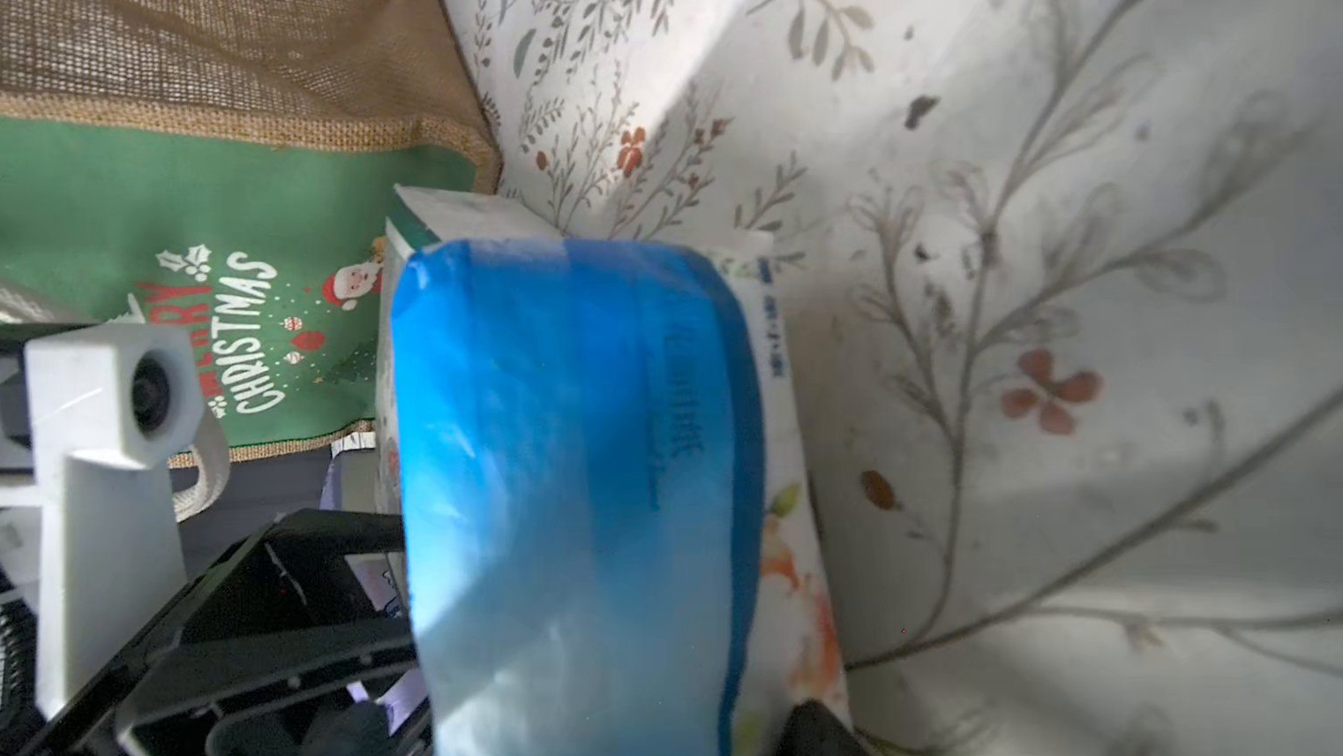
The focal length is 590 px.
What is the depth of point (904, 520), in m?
0.110
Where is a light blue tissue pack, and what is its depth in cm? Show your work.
Pixel: (573, 357)
Opposite edges: (410, 592), (756, 583)
Apparent size = √((756 − 410)² + (592 − 583)²) = 346 px
Real size ≈ 4.8 cm
Distance from the camera = focal length × real size ÷ apparent size = 590 × 4.8 ÷ 346 = 8.2 cm
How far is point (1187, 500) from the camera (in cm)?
7.7
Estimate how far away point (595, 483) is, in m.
0.079
